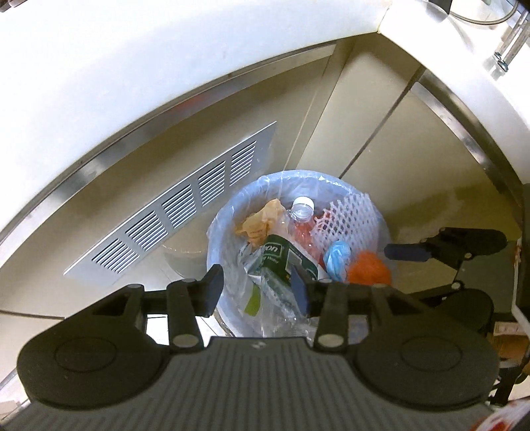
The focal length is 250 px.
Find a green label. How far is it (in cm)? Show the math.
Pixel: (280, 255)
Opposite edges: (278, 277), (298, 249)
Size in the image = √((298 − 278)² + (277 − 249)²) = 34 px
Actual size ≈ 3.8 cm
Distance from the camera = focal length × actual size / size in the image = 250 × 3.8 / 34 = 27.9 cm
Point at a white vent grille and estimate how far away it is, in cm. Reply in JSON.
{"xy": [129, 243], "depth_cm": 19.2}
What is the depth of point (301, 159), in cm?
39.6
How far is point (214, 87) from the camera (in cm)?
13.1
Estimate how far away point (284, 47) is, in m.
0.107
